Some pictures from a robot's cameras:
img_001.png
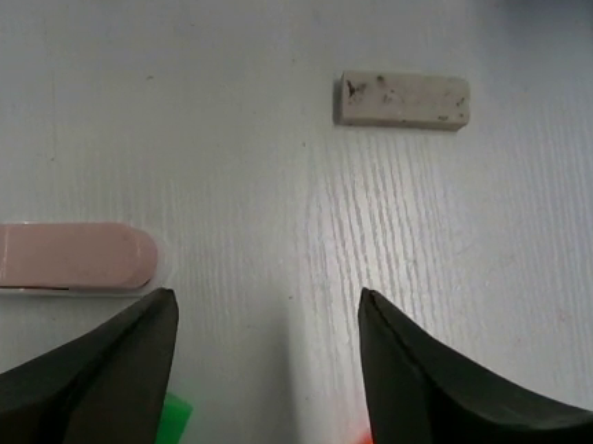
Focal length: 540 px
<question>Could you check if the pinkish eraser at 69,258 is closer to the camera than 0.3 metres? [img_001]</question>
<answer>yep</answer>
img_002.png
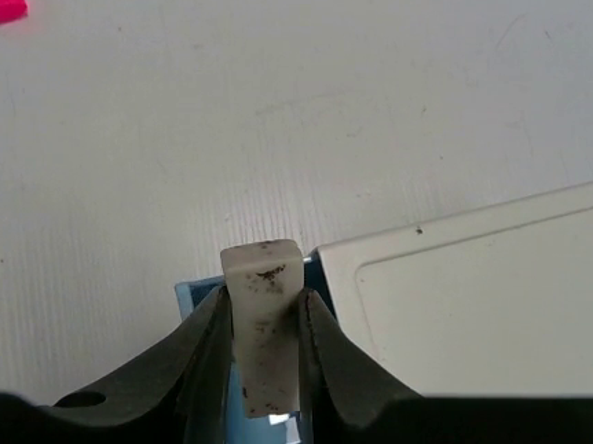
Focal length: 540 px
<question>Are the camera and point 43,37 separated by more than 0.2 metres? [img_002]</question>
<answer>yep</answer>
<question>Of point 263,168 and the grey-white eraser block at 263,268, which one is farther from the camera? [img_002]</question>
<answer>point 263,168</answer>
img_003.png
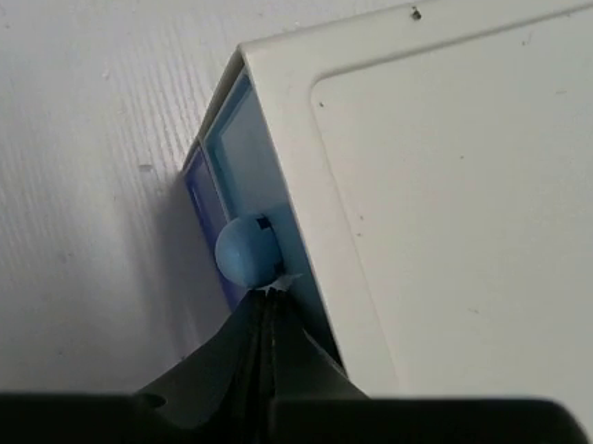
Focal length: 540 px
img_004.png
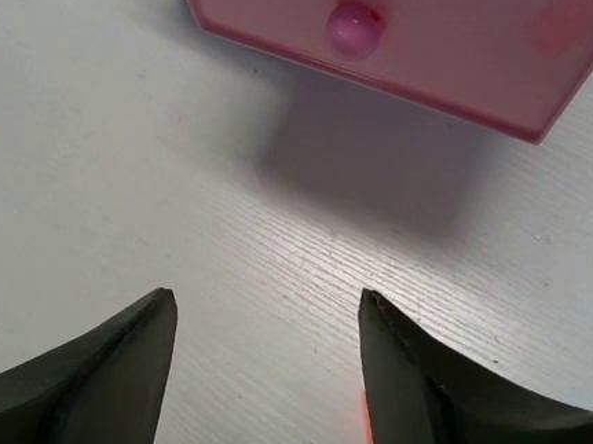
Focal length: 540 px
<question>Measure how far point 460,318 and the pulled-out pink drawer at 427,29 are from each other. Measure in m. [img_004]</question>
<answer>0.145 metres</answer>
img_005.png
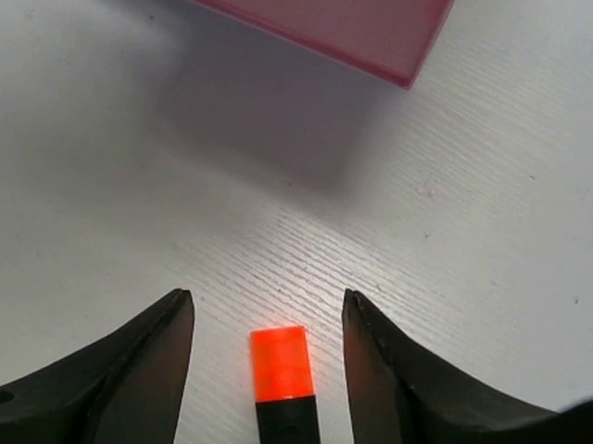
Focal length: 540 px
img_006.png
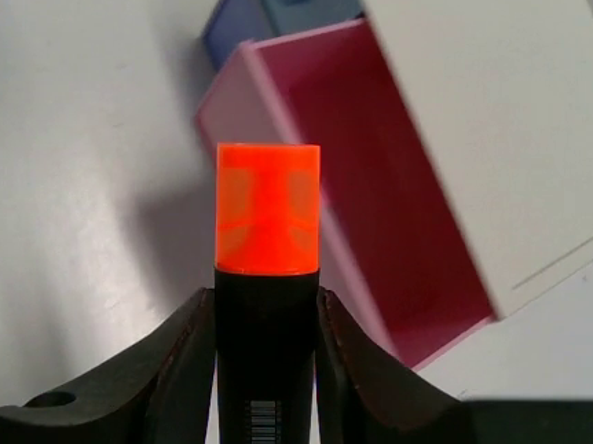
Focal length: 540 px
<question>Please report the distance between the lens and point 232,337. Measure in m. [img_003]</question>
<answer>0.105 metres</answer>
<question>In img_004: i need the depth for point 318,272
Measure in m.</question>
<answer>0.279 metres</answer>
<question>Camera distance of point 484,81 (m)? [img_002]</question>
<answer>0.402 metres</answer>
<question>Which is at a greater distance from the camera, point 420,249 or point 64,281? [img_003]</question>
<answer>point 64,281</answer>
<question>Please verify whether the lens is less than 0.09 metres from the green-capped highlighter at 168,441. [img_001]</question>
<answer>nope</answer>
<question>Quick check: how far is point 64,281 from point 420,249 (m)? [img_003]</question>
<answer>0.182 metres</answer>
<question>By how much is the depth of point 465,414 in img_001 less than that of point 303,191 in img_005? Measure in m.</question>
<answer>0.218 metres</answer>
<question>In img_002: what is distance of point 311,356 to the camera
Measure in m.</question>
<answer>0.097 metres</answer>
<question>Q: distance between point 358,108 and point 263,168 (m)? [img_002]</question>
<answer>0.081 metres</answer>
